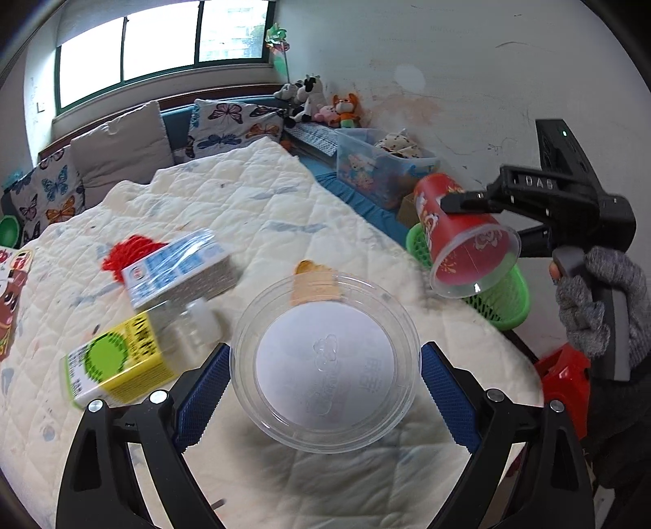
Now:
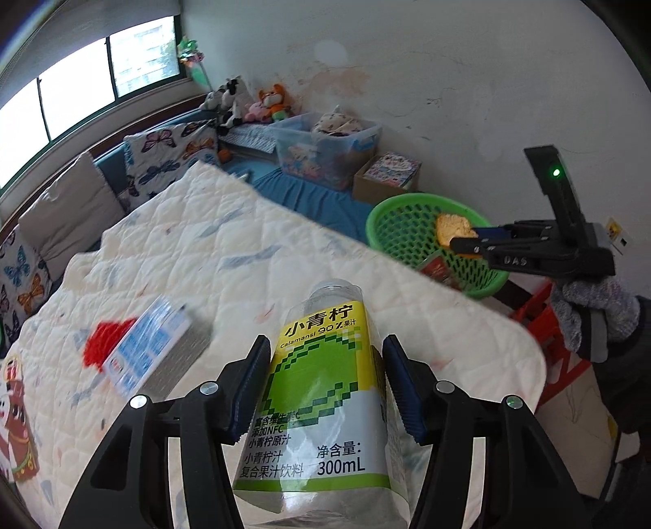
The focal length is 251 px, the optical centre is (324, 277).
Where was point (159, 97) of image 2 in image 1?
[237, 74]
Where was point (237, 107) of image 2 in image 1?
[309, 105]
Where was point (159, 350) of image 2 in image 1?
[187, 270]
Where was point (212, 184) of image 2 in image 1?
[275, 159]
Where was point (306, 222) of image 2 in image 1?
[355, 214]
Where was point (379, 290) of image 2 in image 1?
[407, 287]
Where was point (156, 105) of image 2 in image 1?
[232, 80]
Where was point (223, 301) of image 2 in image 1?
[259, 254]
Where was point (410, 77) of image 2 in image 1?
[477, 119]
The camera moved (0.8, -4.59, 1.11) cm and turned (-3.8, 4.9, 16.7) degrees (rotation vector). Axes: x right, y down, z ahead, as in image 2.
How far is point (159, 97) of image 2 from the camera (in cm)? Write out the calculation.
In image 1: (237, 74)
Lens distortion: too large to triangulate
Estimated depth: about 131.0 cm
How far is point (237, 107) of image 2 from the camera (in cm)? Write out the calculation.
In image 1: (309, 105)
Lens distortion: too large to triangulate
Estimated depth: about 117.6 cm
